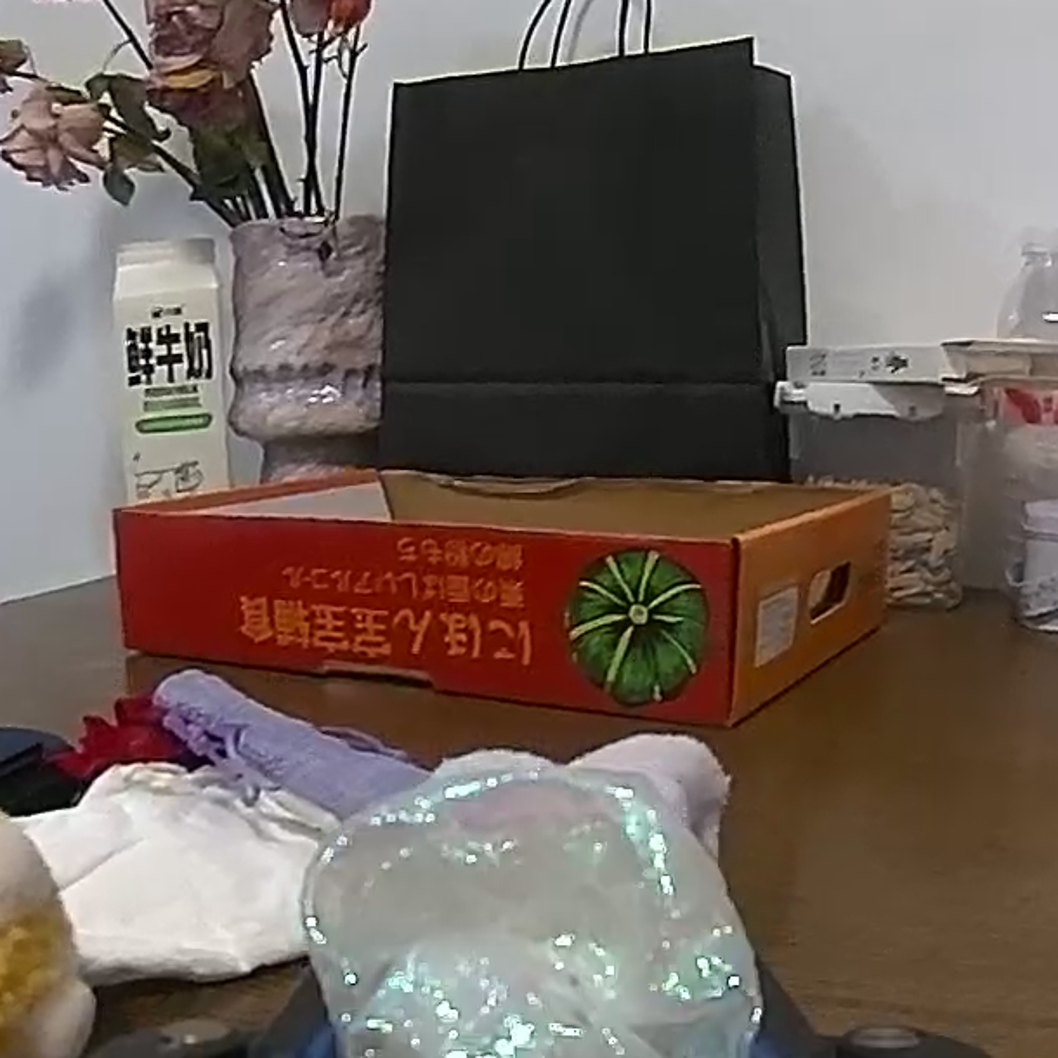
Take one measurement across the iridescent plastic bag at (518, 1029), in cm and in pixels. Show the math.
Actual span: about 3.8 cm
Endpoints: (341, 1047), (758, 1005)
Apparent span = sqrt((758 - 341)^2 + (1047 - 1005)^2) = 419 px
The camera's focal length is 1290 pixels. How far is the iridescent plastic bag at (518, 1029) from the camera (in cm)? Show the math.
Depth = focal length * actual span / apparent span = 1290 * 3.8 / 419 = 11.7 cm
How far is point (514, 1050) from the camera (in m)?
0.111
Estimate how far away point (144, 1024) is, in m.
0.263
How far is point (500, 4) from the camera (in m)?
0.828
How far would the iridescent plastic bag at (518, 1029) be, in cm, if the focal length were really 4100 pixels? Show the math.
Depth = focal length * actual span / apparent span = 4100 * 3.8 / 419 = 37.2 cm
